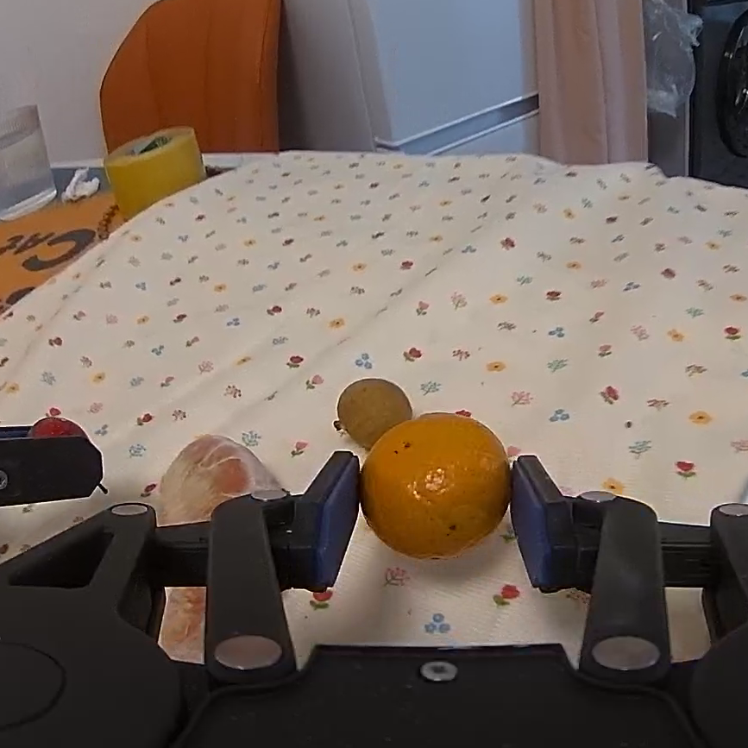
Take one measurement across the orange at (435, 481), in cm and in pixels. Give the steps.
Real size ≈ 3.2 cm
Edge pixels: (435, 413), (435, 559)
Size in pixels = 559 − 413 = 146 px
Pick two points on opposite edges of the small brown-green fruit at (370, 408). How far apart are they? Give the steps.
Real size ≈ 2.7 cm
Edge pixels: (342, 430), (399, 387)
Size in pixels = √((399 − 342)² + (430 − 387)²) = 71 px
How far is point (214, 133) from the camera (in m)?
1.046
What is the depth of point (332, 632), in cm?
17.1
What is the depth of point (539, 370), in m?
0.258
